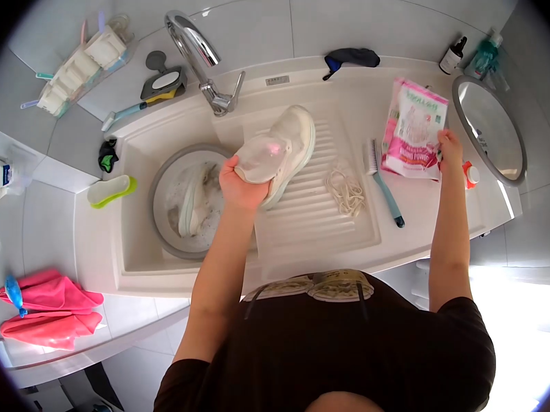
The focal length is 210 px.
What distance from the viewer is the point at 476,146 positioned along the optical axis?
0.327 metres

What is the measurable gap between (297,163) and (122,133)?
0.644m

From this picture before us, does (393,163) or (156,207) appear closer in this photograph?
(393,163)

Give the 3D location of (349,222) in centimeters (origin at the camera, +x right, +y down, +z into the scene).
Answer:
(18.0, 4.1, 48.8)

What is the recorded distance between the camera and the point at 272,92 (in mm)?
562

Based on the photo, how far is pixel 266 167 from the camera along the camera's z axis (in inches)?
15.34

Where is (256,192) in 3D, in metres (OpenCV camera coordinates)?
(-0.033, -0.025, 0.385)

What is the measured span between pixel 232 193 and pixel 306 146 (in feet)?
0.563

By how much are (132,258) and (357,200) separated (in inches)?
26.92

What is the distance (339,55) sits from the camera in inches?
19.71

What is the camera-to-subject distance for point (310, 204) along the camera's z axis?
0.510 meters

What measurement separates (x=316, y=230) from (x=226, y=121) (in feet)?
1.337

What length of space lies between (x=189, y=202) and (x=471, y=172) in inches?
32.58

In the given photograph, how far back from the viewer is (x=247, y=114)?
23.00 inches

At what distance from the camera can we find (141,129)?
586 millimetres

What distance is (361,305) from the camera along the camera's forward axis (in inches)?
8.36

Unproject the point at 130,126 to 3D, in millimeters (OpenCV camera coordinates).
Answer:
(-510, -281, 577)

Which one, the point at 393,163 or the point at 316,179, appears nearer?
the point at 393,163

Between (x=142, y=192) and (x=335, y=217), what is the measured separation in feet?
2.001

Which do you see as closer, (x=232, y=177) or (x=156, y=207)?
(x=232, y=177)

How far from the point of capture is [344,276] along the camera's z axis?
0.255 meters
